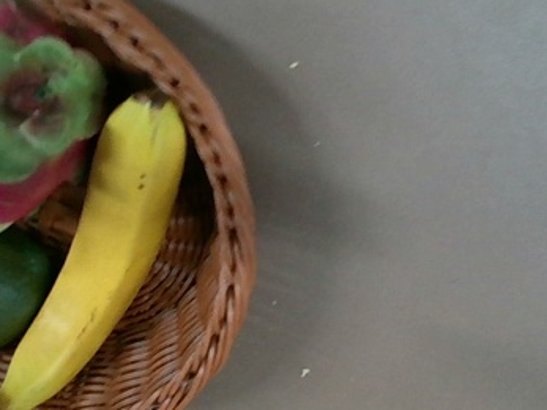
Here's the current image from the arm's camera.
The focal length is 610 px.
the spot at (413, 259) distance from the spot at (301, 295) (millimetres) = 68
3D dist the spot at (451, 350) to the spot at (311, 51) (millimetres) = 186
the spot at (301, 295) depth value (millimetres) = 352
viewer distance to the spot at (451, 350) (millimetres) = 345
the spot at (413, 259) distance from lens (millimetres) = 335
